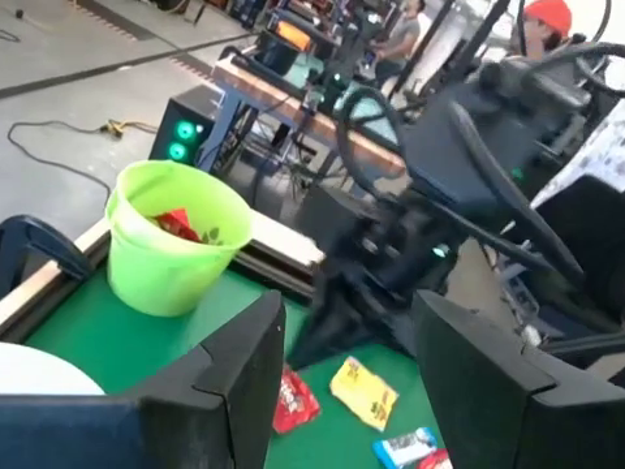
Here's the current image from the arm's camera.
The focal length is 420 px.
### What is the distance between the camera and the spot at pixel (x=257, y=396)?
74 millimetres from the camera.

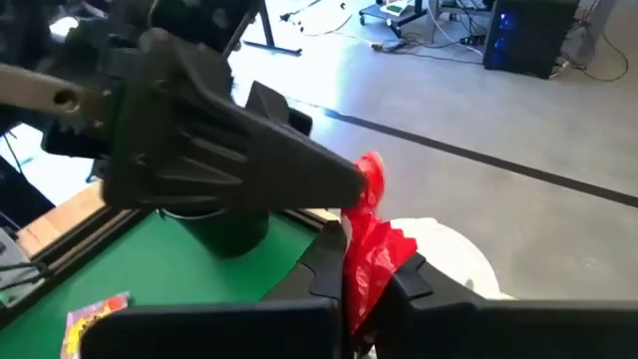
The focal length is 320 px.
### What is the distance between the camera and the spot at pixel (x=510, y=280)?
1298 millimetres from the camera.

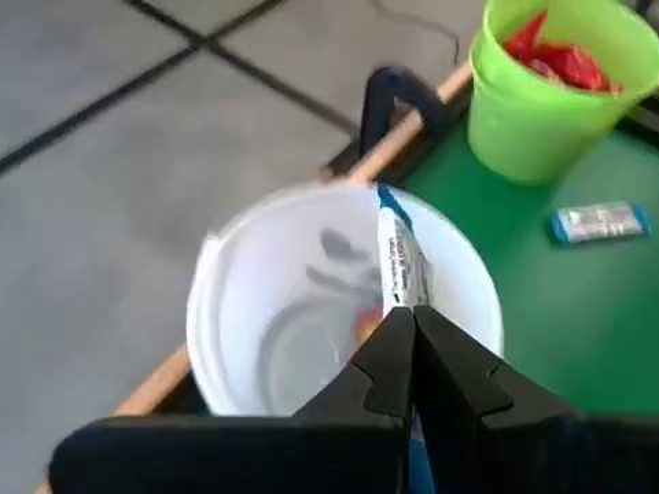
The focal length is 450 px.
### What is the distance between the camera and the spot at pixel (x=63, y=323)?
1262 millimetres from the camera.

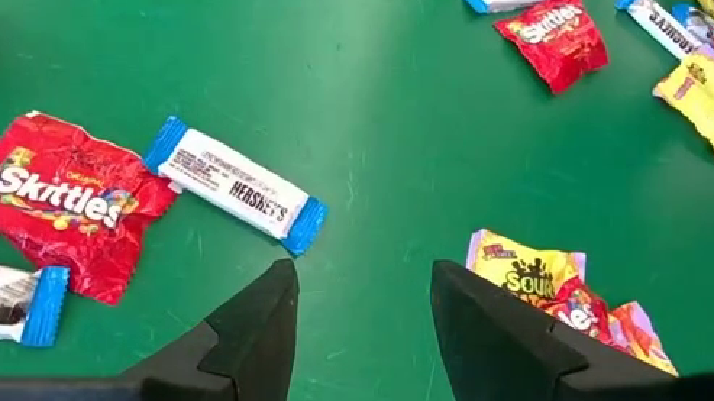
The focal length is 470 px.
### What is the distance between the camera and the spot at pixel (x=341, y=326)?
235 millimetres from the camera.

